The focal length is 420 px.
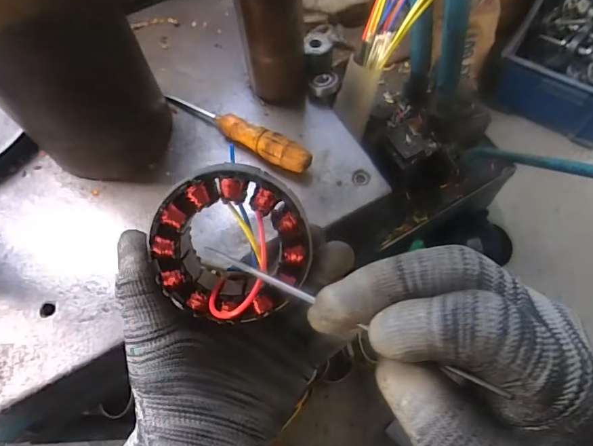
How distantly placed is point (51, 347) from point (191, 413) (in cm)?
22.6

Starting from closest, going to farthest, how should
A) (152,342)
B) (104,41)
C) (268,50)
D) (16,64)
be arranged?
(152,342), (16,64), (104,41), (268,50)

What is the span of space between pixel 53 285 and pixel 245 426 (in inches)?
10.44

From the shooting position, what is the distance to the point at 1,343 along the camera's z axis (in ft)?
1.258

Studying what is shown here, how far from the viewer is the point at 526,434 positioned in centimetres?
14.0

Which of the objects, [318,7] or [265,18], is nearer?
[265,18]

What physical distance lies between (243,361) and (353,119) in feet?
1.262

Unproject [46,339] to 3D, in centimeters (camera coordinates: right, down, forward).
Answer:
(-22.0, 10.4, 38.3)

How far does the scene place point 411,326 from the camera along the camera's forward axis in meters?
0.139

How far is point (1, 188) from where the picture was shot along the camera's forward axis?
45.5 centimetres

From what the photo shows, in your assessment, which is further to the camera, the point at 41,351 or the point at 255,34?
the point at 255,34

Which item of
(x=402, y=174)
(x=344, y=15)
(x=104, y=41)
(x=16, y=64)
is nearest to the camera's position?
(x=16, y=64)

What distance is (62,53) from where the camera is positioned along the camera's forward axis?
329 millimetres

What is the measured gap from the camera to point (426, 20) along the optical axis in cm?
49.3

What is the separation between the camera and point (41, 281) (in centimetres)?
40.7

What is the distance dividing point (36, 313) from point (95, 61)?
0.741ft

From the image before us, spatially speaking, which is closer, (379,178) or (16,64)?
(16,64)

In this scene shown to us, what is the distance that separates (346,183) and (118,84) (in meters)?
0.228

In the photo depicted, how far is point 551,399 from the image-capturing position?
12.9cm

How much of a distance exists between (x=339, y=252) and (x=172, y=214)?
9.3cm

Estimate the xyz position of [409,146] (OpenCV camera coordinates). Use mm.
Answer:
(151, -99, 551)

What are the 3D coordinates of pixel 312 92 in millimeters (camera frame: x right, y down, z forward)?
(20, -147, 489)

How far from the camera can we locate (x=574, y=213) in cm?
82.1
